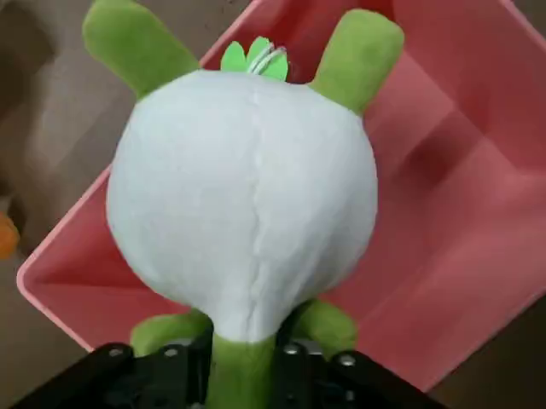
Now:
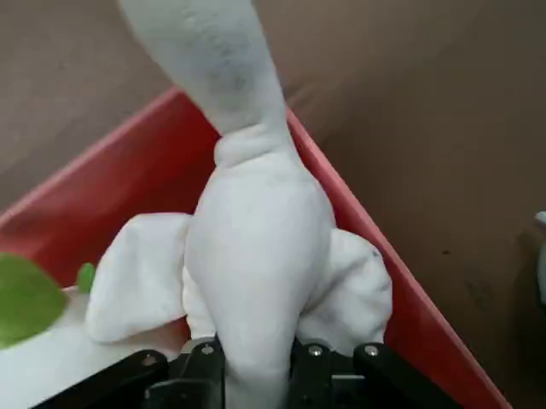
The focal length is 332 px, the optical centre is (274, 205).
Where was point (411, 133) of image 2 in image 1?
out of view
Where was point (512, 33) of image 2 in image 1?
out of view
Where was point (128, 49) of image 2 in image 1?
out of view
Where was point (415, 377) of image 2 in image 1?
on the gripper
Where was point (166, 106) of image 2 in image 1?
out of view
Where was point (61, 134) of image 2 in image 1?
[177, 34]
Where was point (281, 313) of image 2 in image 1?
moved
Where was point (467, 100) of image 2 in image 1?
out of view
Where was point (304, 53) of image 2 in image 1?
out of view
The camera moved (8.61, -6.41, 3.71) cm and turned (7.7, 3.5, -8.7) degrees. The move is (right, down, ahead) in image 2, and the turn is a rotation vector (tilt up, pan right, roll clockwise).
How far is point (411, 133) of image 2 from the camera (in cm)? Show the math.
In image 1: out of view, so can't triangulate
Depth ≈ 26.2 cm
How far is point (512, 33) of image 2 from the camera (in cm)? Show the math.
In image 1: out of view, so can't triangulate
Depth ≈ 26.4 cm
